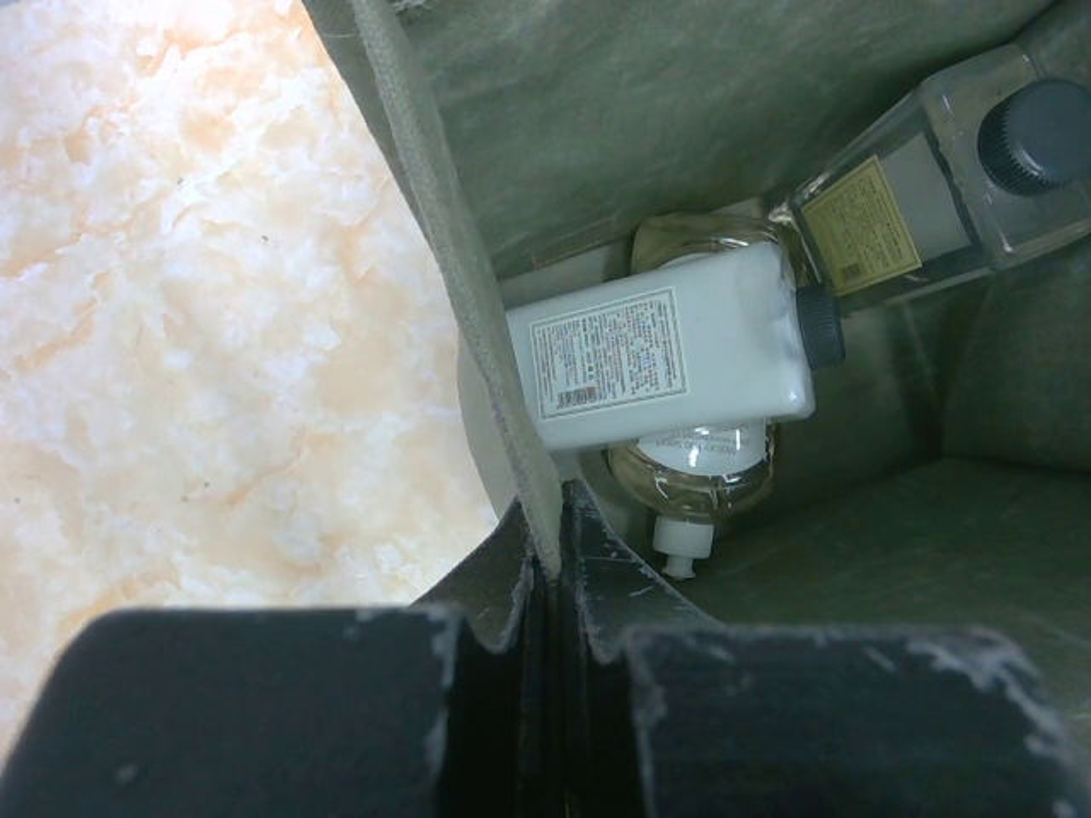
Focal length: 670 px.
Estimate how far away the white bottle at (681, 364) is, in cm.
29.5
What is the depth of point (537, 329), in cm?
31.5
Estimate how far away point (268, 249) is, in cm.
37.7
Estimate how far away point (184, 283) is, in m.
0.375
